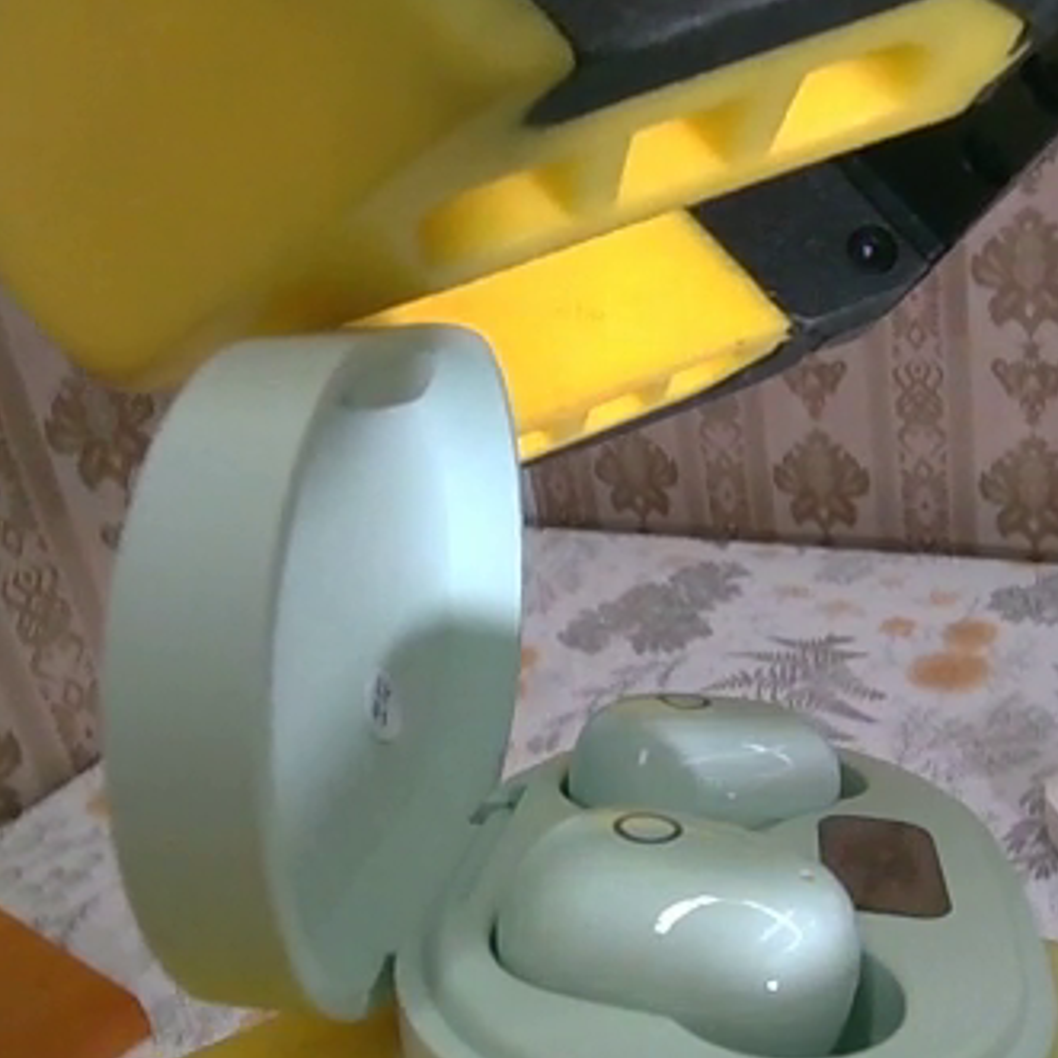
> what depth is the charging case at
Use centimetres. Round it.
Approximately 7 centimetres.
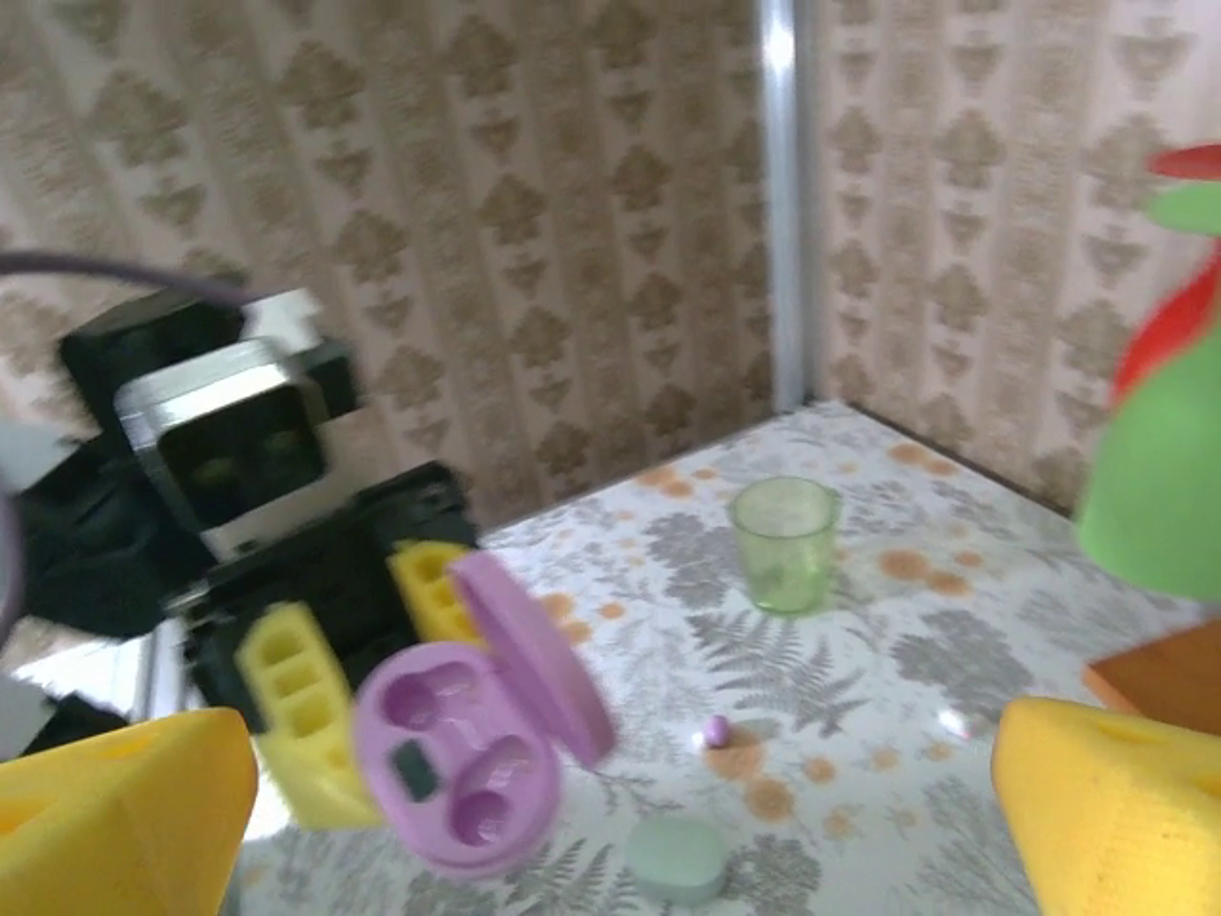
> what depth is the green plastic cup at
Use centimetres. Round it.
Approximately 61 centimetres.
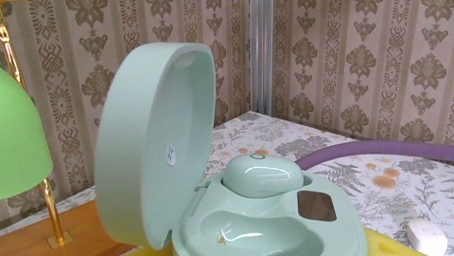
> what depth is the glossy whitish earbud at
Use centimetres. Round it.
Approximately 9 centimetres.
